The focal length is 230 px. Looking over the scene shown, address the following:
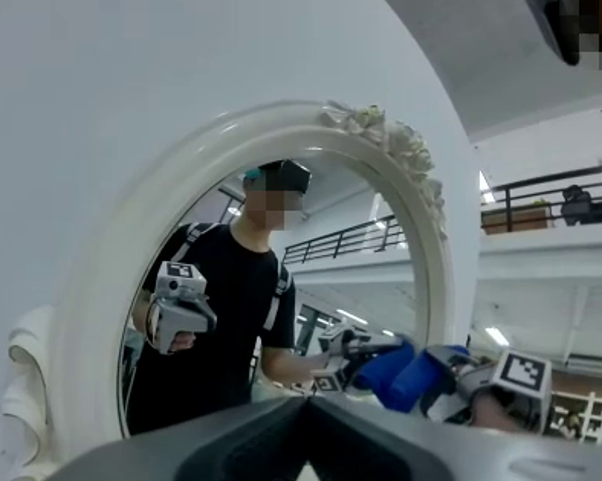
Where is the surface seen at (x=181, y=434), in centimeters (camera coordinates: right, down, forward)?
(-4.1, 6.3, 5.4)

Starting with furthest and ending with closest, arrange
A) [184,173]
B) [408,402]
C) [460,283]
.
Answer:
[460,283] > [408,402] > [184,173]

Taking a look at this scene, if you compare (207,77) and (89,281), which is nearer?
(89,281)

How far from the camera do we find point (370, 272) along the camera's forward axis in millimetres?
3403

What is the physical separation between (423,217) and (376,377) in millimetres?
279

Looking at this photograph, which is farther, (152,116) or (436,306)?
(436,306)

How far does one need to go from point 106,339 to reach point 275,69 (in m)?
0.331

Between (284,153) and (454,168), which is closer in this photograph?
(284,153)

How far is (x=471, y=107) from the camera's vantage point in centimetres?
293.5

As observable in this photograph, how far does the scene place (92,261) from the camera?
13.4 centimetres

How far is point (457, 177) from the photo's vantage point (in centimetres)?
59.4

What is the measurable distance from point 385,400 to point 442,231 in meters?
0.297

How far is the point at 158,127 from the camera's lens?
179 millimetres

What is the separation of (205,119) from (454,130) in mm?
795

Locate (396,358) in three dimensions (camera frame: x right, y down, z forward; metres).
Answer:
(0.166, 0.197, 0.343)

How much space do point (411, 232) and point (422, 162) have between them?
125 mm

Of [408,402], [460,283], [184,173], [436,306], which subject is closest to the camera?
[184,173]

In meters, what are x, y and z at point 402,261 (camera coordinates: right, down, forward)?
(1.387, 0.264, 2.994)

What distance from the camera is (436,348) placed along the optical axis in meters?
0.305

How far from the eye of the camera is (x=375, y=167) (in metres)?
0.340

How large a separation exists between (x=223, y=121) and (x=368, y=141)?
191 mm

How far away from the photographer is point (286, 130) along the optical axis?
9.28 inches

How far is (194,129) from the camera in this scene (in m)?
0.190
